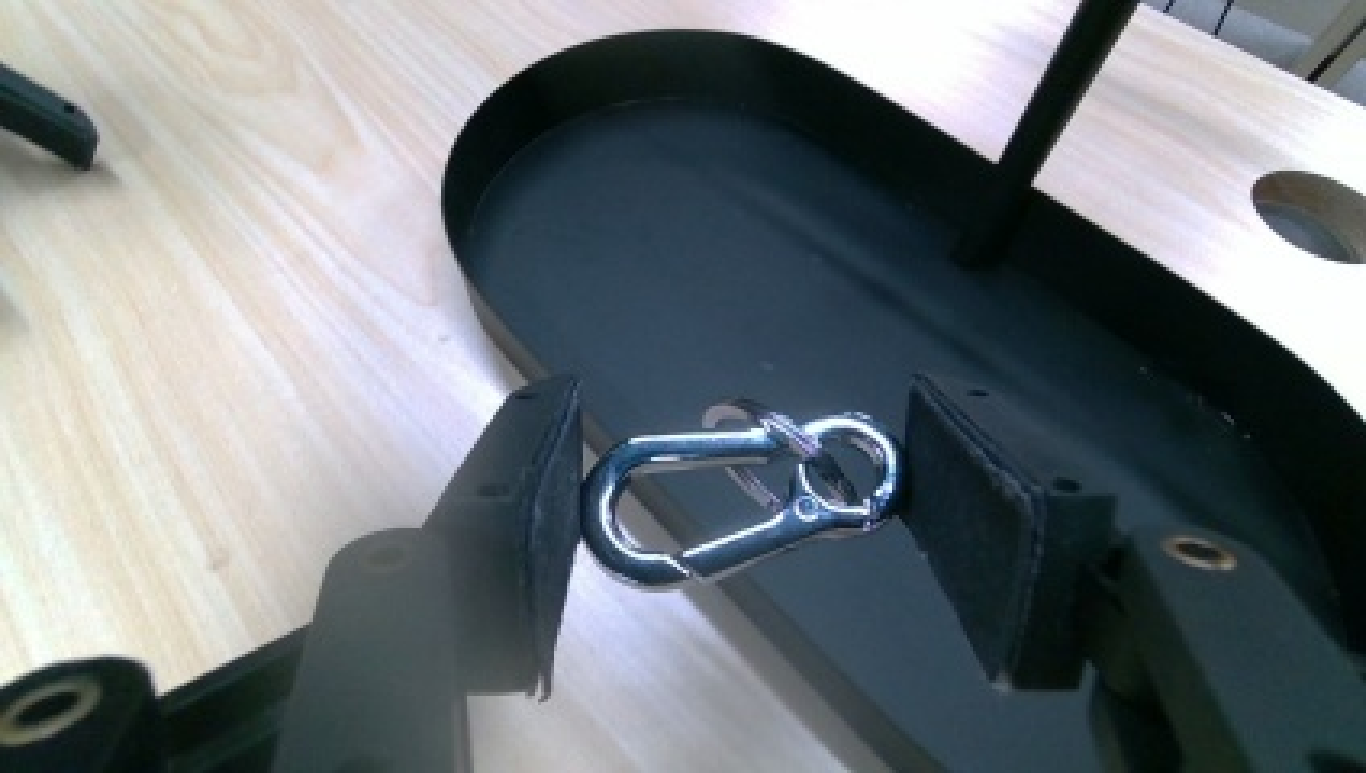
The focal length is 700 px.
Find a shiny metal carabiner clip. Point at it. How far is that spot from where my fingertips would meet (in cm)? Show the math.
Where the fingertips would meet: pixel (737, 426), depth ≈ 11.2 cm
Shiny metal carabiner clip: pixel (813, 516), depth ≈ 8.9 cm
Ahead = object depth - fingertip depth = 8.9 - 11.2 = -2.3 cm
Right of the fingertips ≈ 0.8 cm
Down from the fingertips ≈ 1.0 cm
Straight-line distance = sqrt(ahead^2 + right^2 + down^2) = sqrt((-2.3)^2 + 0.8^2 + 1.0^2) = 2.6 cm
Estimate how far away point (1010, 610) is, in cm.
7.3
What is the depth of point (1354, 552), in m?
0.181
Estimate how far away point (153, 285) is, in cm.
22.8
